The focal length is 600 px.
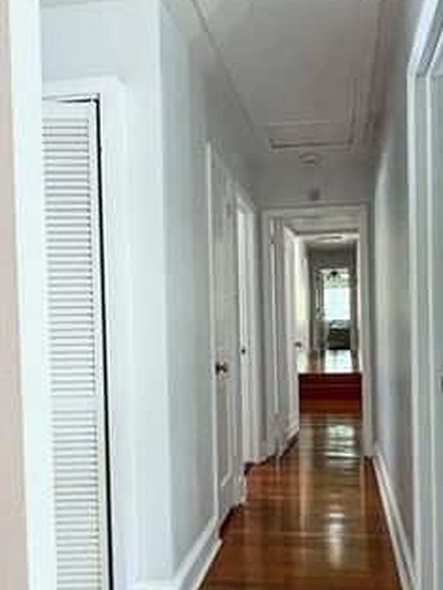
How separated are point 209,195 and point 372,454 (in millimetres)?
2632

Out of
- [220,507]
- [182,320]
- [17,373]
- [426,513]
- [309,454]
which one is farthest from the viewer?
[309,454]

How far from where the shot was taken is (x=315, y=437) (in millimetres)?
5705

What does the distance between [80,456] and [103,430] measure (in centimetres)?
13

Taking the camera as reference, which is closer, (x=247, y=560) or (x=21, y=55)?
(x=21, y=55)

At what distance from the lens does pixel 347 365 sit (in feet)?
31.3

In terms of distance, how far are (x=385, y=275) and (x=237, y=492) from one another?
1.61 metres

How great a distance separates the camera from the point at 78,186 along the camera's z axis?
2.27m

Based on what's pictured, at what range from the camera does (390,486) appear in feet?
10.6

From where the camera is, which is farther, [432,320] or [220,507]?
[220,507]

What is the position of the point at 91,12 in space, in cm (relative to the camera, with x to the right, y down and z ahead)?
(-48, -106, 237)

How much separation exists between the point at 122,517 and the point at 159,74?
65.1 inches

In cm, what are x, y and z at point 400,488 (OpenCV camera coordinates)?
(87, 94, 277)

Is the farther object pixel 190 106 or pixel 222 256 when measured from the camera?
pixel 222 256

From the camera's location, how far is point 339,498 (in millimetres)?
3693

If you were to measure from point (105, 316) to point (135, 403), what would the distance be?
0.35 m

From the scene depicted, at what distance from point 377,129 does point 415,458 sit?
2388 mm

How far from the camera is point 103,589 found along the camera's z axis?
2200 millimetres

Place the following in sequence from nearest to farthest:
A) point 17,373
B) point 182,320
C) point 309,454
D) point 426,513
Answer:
point 17,373, point 426,513, point 182,320, point 309,454

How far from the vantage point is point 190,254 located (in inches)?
106

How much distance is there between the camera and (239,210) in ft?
13.7

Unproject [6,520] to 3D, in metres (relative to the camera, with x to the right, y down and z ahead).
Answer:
(-0.46, 0.49, 1.29)

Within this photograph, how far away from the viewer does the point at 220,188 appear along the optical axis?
3.44 metres
